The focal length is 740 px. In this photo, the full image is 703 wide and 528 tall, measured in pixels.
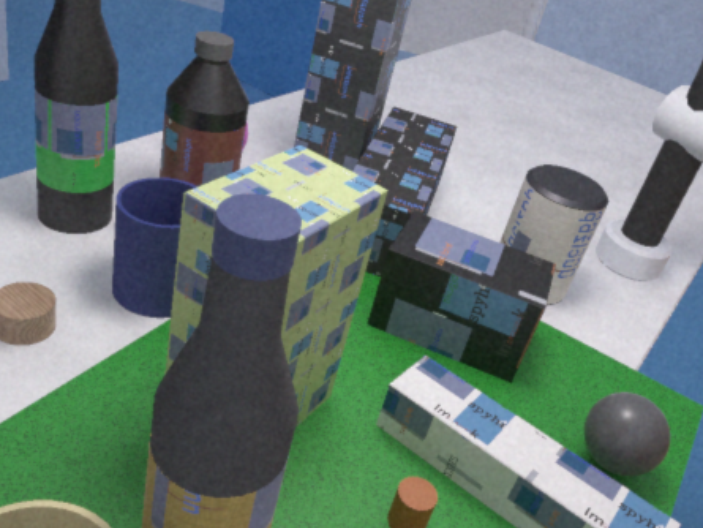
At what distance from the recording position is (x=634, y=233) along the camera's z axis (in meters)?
0.74

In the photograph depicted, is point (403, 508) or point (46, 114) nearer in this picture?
point (403, 508)

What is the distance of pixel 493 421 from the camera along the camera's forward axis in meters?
0.48

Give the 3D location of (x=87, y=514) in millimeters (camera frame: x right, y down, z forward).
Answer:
(-110, 104, 311)

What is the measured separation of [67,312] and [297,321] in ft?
0.71

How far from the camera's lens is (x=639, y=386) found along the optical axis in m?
0.61

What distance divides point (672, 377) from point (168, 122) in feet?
5.85

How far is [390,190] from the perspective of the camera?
25.27 inches

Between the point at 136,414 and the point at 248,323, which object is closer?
the point at 248,323

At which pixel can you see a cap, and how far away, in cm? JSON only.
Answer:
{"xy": [411, 508], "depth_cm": 42.7}

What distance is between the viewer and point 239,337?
10.68 inches

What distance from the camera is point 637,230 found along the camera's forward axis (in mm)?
737

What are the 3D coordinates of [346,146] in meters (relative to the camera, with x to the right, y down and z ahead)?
(-0.004, -0.114, 0.719)

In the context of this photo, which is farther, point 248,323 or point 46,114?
point 46,114

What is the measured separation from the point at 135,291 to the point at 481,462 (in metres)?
0.27

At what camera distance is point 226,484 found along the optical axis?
0.972 feet

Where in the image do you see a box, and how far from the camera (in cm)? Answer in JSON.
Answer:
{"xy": [462, 294], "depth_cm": 55.4}

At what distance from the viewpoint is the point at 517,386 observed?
57.6 cm

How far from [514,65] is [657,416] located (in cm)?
89.3

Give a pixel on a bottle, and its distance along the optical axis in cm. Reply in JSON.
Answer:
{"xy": [204, 116], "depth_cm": 59.2}

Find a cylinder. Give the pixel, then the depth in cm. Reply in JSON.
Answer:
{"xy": [22, 313], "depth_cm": 49.2}
